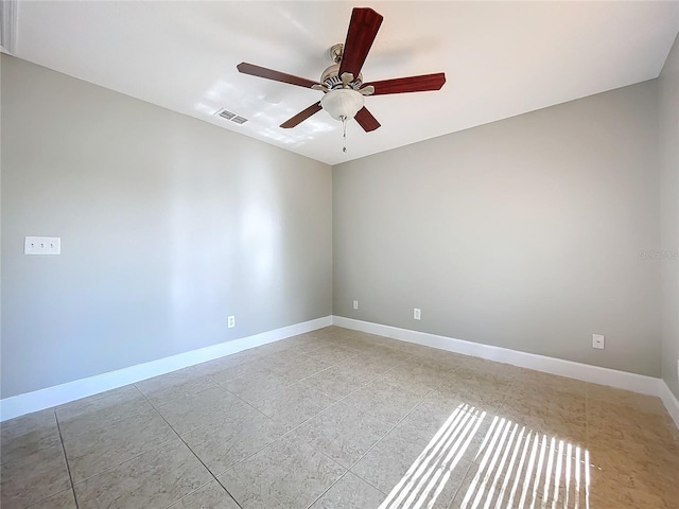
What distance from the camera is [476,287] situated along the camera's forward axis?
9.60ft

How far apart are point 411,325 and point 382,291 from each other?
0.58m

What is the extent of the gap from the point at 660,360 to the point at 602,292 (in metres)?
0.59

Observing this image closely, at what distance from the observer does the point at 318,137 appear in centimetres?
319

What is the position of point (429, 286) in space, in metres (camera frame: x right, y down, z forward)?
(1.09, 0.39, 3.27)

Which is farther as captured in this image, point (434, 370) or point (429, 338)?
point (429, 338)

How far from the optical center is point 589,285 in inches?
92.2

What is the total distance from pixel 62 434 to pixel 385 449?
6.56 feet

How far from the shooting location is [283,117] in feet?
8.95

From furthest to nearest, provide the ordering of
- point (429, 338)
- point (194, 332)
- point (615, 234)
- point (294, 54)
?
point (429, 338), point (194, 332), point (615, 234), point (294, 54)

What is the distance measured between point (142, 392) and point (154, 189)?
5.78 feet

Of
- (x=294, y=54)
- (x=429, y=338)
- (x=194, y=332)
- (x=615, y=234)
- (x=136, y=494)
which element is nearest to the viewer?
(x=136, y=494)

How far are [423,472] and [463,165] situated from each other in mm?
2814

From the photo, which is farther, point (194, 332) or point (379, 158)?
point (379, 158)

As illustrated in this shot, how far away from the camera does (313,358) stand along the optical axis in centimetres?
287

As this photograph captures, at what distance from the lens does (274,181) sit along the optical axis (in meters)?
3.49

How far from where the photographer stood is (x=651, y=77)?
208cm

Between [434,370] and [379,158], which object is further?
[379,158]

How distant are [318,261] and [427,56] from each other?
2.81 meters

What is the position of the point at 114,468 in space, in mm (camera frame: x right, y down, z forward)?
(-1180, 1119, 1414)

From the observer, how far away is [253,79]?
2102 millimetres

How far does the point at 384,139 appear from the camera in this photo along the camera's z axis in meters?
3.25

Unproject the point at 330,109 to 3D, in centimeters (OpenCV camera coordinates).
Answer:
(-6, -98, 182)
